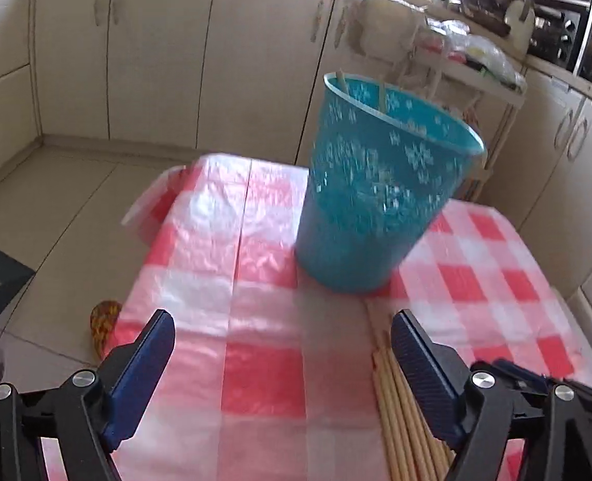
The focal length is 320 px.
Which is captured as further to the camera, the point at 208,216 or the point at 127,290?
the point at 127,290

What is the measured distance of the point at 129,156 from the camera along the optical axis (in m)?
1.101

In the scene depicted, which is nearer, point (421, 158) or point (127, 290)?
point (421, 158)

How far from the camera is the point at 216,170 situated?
369mm

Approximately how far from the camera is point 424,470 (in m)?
0.162

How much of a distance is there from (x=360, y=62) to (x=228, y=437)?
1.021 metres

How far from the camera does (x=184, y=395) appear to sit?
174 millimetres

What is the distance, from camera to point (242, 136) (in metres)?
1.072

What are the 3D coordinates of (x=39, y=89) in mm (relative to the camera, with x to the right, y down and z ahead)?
(-1015, -591, 852)

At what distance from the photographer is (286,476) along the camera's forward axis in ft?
0.495

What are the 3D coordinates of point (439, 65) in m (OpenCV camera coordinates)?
(0.363, -0.428, 0.649)

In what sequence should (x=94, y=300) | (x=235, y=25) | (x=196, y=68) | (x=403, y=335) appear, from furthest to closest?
1. (x=196, y=68)
2. (x=235, y=25)
3. (x=94, y=300)
4. (x=403, y=335)

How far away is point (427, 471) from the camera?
0.162 metres

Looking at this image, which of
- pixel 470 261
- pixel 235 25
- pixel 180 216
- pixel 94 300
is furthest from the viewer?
pixel 235 25

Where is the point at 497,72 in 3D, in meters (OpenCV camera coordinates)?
(0.541, -0.434, 0.635)

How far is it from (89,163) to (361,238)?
118.6cm

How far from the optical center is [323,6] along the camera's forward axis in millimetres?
769

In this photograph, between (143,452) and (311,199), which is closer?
(143,452)

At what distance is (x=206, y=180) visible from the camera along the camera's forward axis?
350 mm

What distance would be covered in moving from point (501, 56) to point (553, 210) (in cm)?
47.7

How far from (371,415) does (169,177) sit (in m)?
0.408

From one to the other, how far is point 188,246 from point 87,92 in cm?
107.2

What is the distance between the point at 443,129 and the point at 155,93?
1013mm
